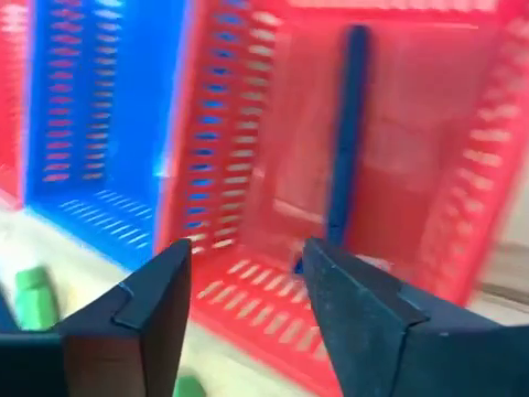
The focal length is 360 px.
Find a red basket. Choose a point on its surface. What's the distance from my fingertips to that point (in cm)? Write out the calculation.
Where the fingertips would meet: pixel (254, 258), depth ≈ 10.9 cm
Red basket: pixel (468, 54), depth ≈ 13.3 cm
Ahead = object depth − fingertip depth = 13.3 − 10.9 = 2.4 cm
Right of the fingertips ≈ 8.3 cm
Down from the fingertips ≈ -7.2 cm
Straight-line distance = √(ahead² + right² + down²) = √(2.4² + 8.3² + (-7.2)²) = 11.2 cm
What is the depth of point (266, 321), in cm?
15.2
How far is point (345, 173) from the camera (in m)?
0.155
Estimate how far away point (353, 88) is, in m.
0.154
